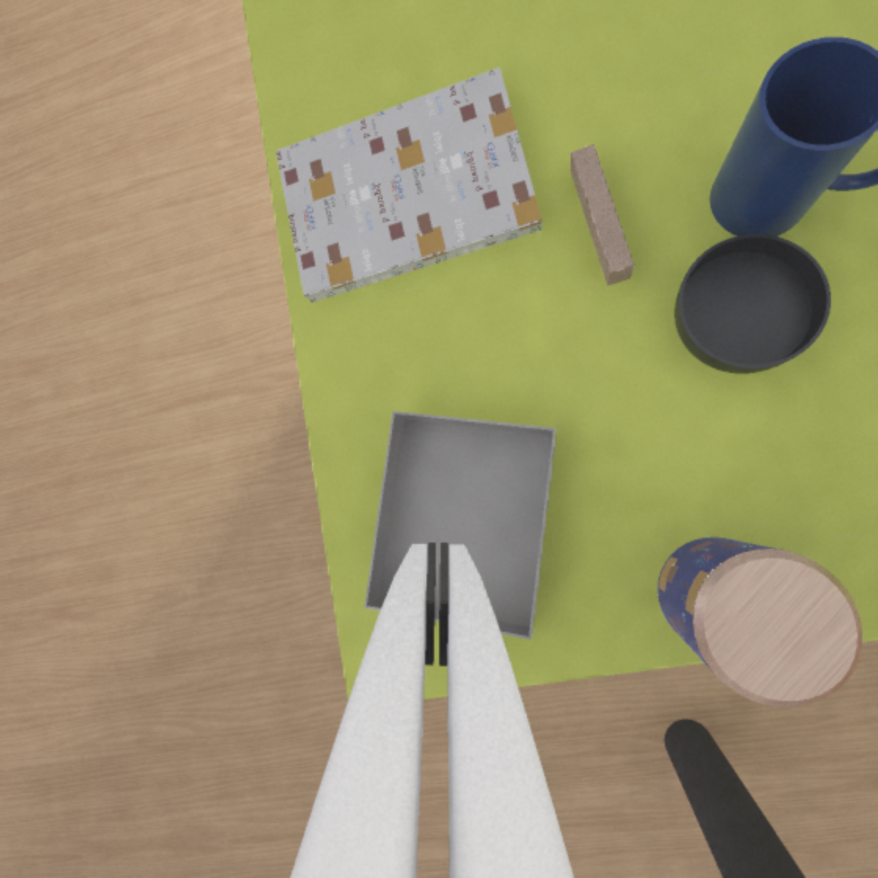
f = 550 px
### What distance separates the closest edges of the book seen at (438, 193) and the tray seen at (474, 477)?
approximately 0.114 metres

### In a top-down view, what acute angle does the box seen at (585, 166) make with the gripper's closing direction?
approximately 75°

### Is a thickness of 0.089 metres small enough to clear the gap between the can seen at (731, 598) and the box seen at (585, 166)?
yes

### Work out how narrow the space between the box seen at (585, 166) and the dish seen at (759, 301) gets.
approximately 0.033 metres

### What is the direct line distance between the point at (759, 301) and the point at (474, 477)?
approximately 0.233 metres

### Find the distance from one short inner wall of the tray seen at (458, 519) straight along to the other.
approximately 0.137 metres

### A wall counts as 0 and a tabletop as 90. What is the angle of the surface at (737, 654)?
approximately 90°

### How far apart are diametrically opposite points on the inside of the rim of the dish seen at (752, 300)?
approximately 0.087 metres

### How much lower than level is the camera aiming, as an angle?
approximately 76°

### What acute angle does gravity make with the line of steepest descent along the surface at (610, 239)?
approximately 89°

